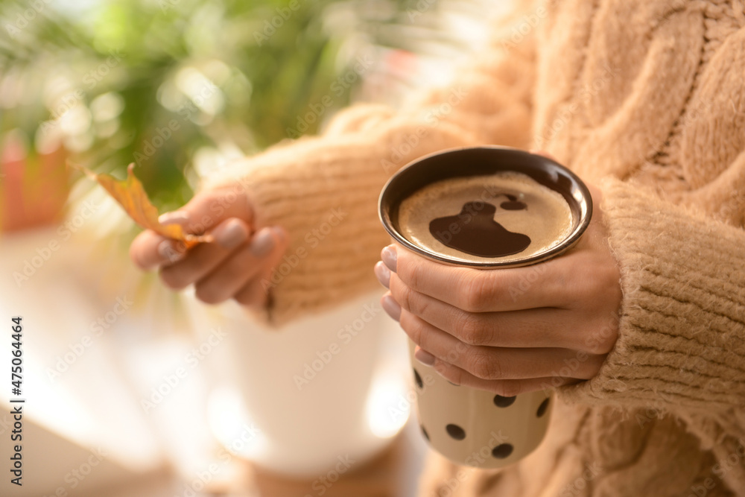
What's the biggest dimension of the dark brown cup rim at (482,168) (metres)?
0.089 metres
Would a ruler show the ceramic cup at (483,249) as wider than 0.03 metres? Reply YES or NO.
YES
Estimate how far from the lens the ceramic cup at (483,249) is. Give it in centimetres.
30.5 centimetres
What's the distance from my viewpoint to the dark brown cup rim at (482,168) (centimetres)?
33.7 centimetres
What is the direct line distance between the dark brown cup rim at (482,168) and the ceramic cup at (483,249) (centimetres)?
4.8 centimetres
